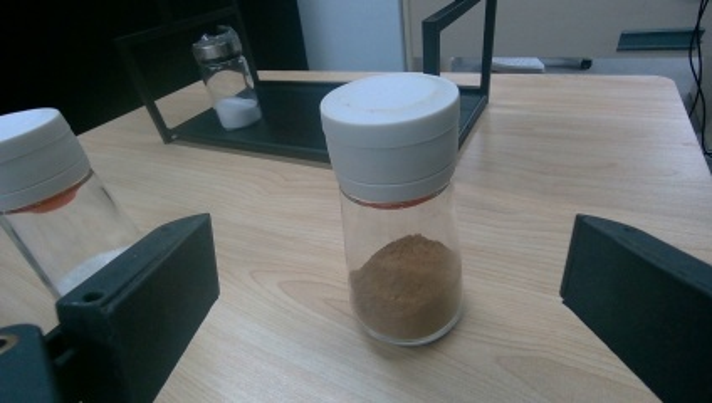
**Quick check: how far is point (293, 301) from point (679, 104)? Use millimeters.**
511mm

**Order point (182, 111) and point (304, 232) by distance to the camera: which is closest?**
point (304, 232)

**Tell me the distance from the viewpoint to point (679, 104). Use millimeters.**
444mm

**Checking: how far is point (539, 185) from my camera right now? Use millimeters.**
349mm

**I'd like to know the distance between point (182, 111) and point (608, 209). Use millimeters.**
713mm

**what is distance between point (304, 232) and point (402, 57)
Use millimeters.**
1700mm

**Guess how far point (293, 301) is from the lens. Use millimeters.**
278mm

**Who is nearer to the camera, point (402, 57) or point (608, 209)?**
point (608, 209)

